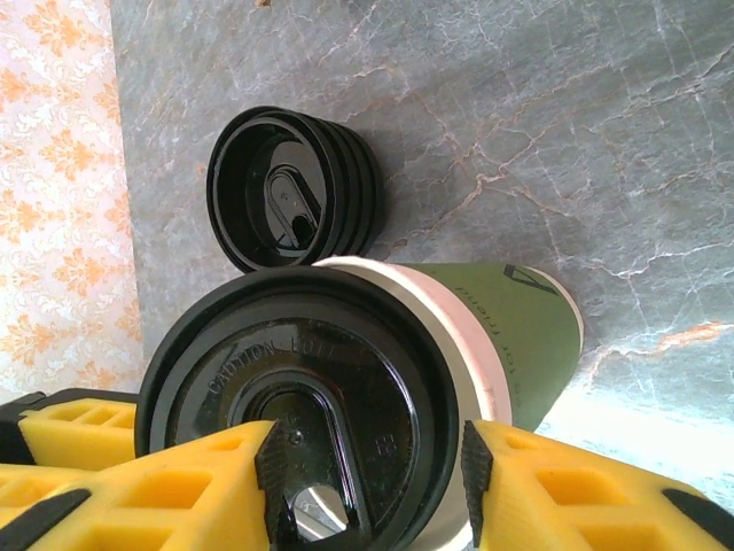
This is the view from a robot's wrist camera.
- How far is pixel <120, 64> from where the picture was taken, in cm?
= 48
- Give me the depth of pixel <436, 146>. Give it in cm.
= 23
- pixel <184, 147> further than 20 centimeters from cam
= yes
- camera to pixel <551, 331> longer than camera to pixel <398, 173>?
= no
